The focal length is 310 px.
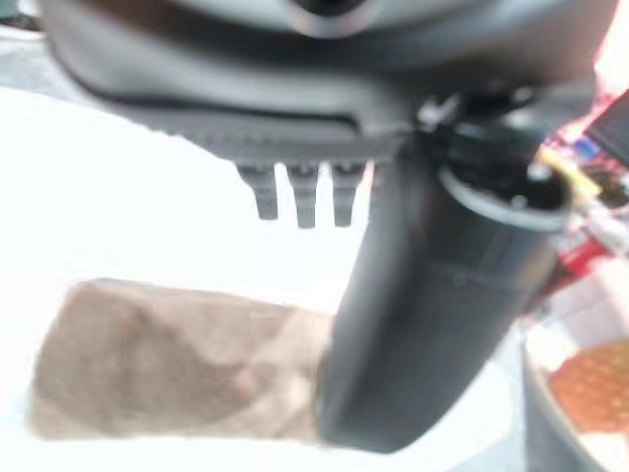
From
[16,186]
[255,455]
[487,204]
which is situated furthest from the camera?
[16,186]

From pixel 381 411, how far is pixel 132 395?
0.302ft

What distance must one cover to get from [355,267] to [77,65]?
6.5cm

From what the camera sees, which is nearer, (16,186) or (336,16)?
(336,16)

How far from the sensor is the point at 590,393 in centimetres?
31.0

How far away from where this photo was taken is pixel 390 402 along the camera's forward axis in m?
0.075

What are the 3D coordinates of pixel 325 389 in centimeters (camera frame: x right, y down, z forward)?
(0.3, 4.4, 8.6)

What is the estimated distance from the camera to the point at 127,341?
0.365ft

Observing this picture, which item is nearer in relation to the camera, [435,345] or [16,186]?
[435,345]

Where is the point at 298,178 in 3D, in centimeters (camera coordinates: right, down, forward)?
(-0.6, -2.0, 10.8)

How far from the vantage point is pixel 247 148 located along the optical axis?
0.070m

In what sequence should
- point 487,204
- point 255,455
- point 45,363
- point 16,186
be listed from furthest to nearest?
point 16,186, point 255,455, point 45,363, point 487,204

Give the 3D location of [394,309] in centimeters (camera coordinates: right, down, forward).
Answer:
(1.6, 1.5, 6.1)

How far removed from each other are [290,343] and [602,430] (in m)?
0.402

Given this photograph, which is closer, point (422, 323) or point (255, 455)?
point (422, 323)

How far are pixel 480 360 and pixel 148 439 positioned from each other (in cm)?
14.1

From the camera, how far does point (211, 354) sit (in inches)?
4.68

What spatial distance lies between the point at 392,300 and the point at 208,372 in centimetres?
8.9

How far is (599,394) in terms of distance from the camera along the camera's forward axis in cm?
30.5

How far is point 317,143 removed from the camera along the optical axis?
0.065 m

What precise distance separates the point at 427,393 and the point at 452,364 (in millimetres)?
12

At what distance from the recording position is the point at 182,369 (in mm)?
116

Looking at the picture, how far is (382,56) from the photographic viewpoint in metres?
0.055
